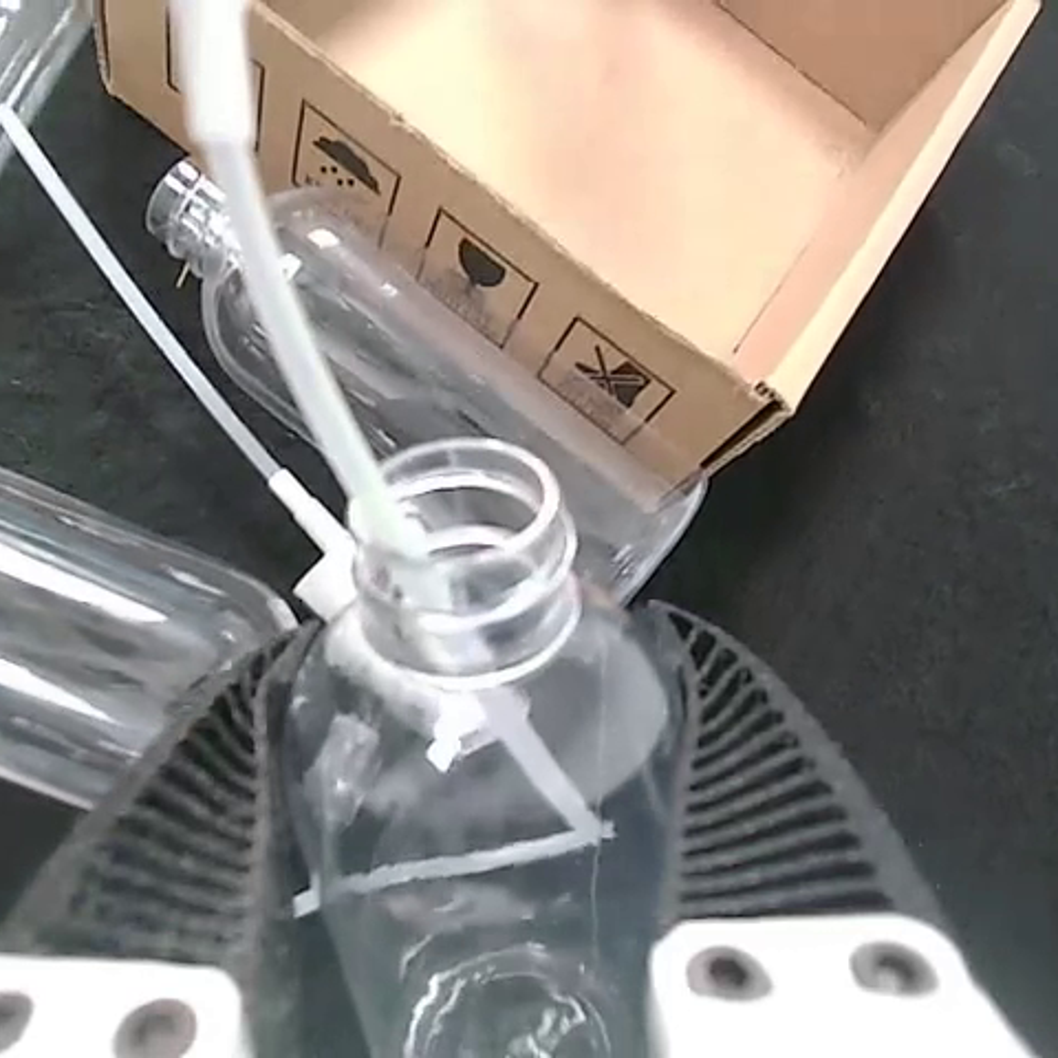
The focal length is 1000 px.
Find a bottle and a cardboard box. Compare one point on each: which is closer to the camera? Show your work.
Bottle: pixel (481, 728), depth ≈ 11.2 cm
Cardboard box: pixel (657, 192), depth ≈ 25.1 cm
Depths: 11.2 < 25.1
Closer to the camera: bottle
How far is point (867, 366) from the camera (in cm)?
25.3
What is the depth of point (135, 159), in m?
0.214
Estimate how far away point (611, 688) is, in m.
0.114
